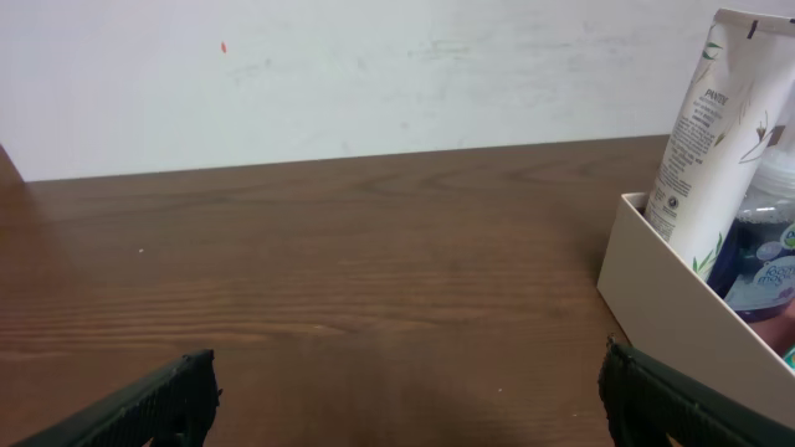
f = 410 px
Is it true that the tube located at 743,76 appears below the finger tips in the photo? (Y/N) N.
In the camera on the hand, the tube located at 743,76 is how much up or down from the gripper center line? Up: 5.0 cm.
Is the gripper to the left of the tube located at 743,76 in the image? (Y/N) Y.
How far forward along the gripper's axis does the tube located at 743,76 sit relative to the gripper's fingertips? Roughly 15.1 cm.
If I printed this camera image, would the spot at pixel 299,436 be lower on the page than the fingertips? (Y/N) Y.
